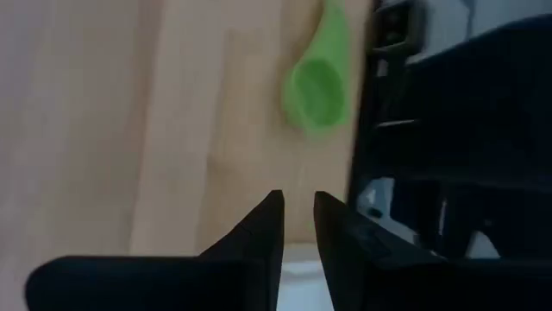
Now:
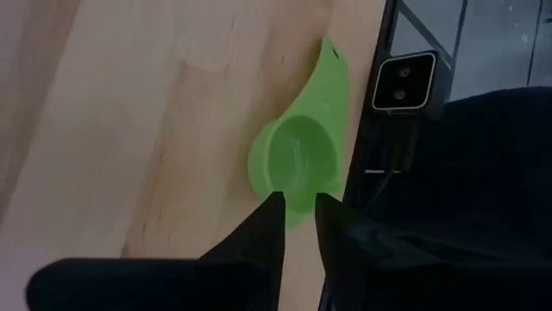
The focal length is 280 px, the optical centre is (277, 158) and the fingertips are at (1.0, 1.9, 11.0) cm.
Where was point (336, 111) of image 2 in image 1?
[340, 52]
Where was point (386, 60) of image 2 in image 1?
[377, 9]
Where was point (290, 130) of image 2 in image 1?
[306, 73]
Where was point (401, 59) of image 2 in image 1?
[387, 7]
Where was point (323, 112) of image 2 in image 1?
[329, 54]
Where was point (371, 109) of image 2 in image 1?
[371, 50]
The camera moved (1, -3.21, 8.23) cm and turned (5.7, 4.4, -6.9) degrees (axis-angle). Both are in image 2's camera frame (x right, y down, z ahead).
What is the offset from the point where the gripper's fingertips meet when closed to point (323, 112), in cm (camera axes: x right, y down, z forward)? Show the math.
In image 1: (329, 54)
Lens distortion: small
Corrected for the turn = (329, 54) rotated by (-5.7, -4.4, 6.9) degrees = (316, 91)
Disparity in y = 91 - 112 = -21 px
Pixels from centre = 91 - 158 = -67 px
Depth = (focal length × move down - pixels from centre × move ahead) / disparity = (280 × (-3.21) - (-67) × 8.23) / (-21) = (-898.8 - (-551.41)) / (-21) = -347.39 / (-21) = 16.5 cm
Right of the camera = (x - centre x) × depth / focal length = (323 - 277) × 16.5 / 280 = 2.7 cm
Down from the camera = (y - centre y) × depth / focal length = (112 - 158) × 16.5 / 280 = -2.7 cm
Offset = (right, down, depth) - fingertips = (2.7, -2.7, 16.5) - (1.0, 1.9, 11.0) = (1.7, -4.6, 5.5) cm
If I closed now, would that point be between the fingertips? no
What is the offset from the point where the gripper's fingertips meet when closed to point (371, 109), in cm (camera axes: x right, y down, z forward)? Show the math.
In image 1: (371, 50)
Lens distortion: small
Corrected for the turn = (371, 50) rotated by (-5.7, -4.4, 6.9) degrees = (355, 93)
Disparity in x = 355 - 371 = -16 px
Pixels from centre = 355 - 277 = 78 px
Depth = (focal length × move right - pixels from centre × move ahead) / disparity = (280 × 1 - 78 × 8.23) / (-16) = (280 - 641.94) / (-16) = -361.94 / (-16) = 22.6 cm
Right of the camera = (x - centre x) × depth / focal length = (371 - 277) × 22.6 / 280 = 7.6 cm
Down from the camera = (y - centre y) × depth / focal length = (109 - 158) × 22.6 / 280 = -4.0 cm
Offset = (right, down, depth) - fingertips = (7.6, -4.0, 22.6) - (1.0, 1.9, 11.0) = (6.6, -5.9, 11.6) cm
If I closed now, would that point be between the fingertips? no
